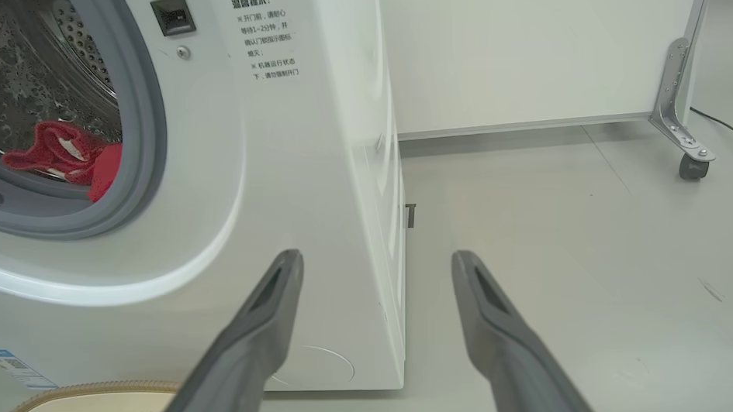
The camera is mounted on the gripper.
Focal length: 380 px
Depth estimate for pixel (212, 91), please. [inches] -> ~10.1 in
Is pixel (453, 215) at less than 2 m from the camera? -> yes
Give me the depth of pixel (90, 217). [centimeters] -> ~33.3 cm
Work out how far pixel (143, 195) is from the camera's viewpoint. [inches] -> ~12.3 in
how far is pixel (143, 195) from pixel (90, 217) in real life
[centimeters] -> ~6.7 cm
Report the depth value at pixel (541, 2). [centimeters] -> ~72.2 cm
